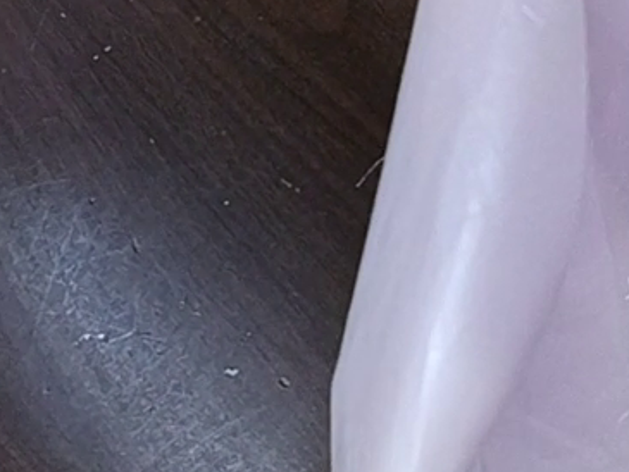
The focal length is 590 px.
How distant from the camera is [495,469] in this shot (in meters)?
0.189

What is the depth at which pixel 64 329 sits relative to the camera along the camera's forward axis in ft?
0.683

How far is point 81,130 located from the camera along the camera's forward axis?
0.212 m

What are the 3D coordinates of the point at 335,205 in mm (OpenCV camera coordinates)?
(7, -10, 203)

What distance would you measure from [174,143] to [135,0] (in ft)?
0.208

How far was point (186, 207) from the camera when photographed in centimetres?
20.7

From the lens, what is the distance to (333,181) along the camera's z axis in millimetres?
204

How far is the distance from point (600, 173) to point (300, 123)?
0.370ft

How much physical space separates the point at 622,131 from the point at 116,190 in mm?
192

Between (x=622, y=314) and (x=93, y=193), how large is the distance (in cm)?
20.2

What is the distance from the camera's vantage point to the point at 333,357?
20.1 centimetres

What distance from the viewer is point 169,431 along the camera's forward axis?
8.01 inches

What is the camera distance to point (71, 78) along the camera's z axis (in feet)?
0.699

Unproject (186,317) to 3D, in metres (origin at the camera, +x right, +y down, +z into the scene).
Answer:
(-0.046, 0.029, 0.205)
